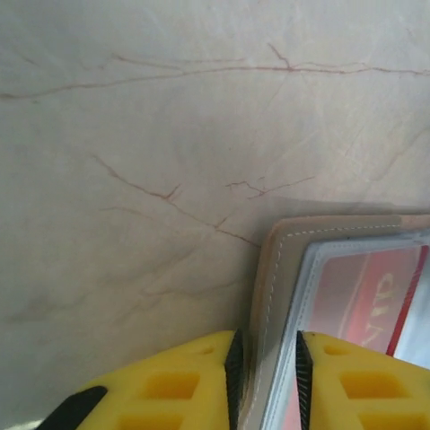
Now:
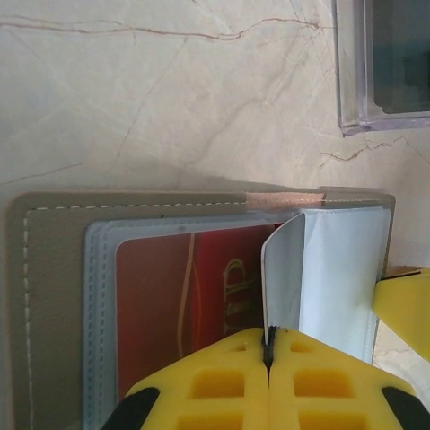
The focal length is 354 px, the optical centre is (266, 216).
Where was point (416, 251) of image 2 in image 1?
out of view
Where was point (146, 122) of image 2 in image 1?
[359, 145]
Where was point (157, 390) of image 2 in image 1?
on the gripper
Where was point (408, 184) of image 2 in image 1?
out of view
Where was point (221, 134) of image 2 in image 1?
[401, 156]
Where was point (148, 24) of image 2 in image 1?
[381, 64]
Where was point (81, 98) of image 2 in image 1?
[327, 125]
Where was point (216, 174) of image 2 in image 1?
[388, 189]
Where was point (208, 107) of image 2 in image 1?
[399, 133]
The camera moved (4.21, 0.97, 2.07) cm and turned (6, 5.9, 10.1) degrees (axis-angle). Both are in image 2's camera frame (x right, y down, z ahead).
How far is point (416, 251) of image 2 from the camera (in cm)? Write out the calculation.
Match in image 1: out of view, so can't triangulate
Depth ≈ 21.5 cm
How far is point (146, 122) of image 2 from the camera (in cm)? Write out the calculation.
Match in image 1: (359, 145)
Lens distortion: small
With the camera's turn undone = (359, 145) rotated by (-6, -5.9, -10.1) degrees = (310, 172)
Parallax in x = 310 - 146 = 164 px
Pixels from centre = 310 - 266 = 44 px
Depth = (focal length · move right - pixels from centre · move ahead) / parallax = (354 · 4.21 - 44 · 2.07) / 164 = (1490.34 - 91.08) / 164 = 1399.26 / 164 = 8.5 cm
